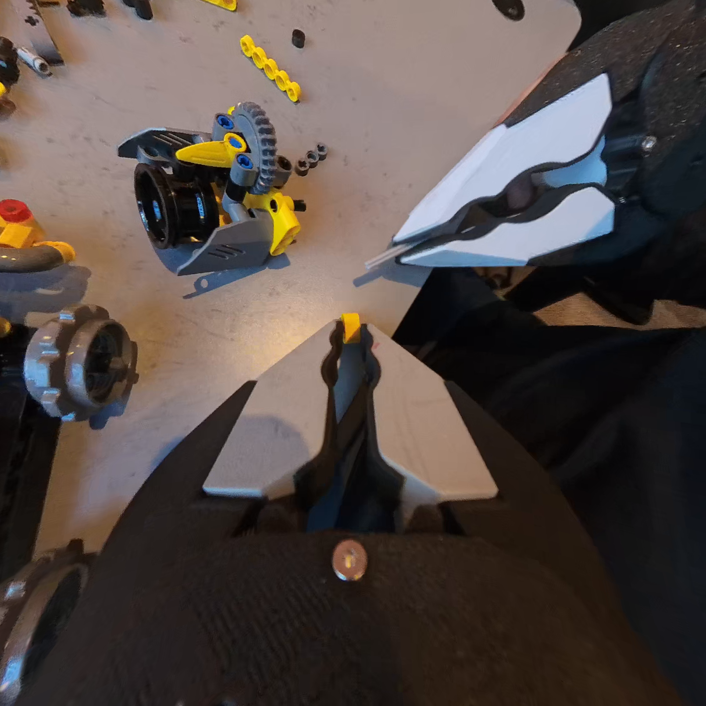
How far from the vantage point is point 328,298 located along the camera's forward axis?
0.515ft

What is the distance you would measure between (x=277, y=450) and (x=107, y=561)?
1.37 inches

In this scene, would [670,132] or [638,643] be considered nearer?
[638,643]

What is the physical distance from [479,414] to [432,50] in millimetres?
262

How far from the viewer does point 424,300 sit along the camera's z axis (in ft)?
0.865

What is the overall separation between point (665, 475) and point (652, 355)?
79mm

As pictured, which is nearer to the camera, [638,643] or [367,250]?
[638,643]

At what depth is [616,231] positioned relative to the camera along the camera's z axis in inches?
5.67

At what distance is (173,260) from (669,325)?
3.959 ft

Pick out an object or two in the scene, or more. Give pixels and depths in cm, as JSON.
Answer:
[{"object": "yellow beam", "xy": [270, 68], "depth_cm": 16.2}, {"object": "grey wheel", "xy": [82, 361], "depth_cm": 9.1}, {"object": "grey table", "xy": [382, 114], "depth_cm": 18.6}, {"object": "rod", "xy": [384, 257], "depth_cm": 15.2}]

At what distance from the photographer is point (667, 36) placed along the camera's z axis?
0.114 meters

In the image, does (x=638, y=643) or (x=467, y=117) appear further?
(x=467, y=117)

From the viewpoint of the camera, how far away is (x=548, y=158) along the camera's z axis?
0.129 meters

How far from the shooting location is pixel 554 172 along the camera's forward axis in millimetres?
156

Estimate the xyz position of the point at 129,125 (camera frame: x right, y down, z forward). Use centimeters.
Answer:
(-10.6, -10.7, 14.0)

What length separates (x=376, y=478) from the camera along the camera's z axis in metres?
0.075

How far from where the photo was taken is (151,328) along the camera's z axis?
0.130m

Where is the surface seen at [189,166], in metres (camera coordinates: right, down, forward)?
(-0.058, -0.066, 0.106)
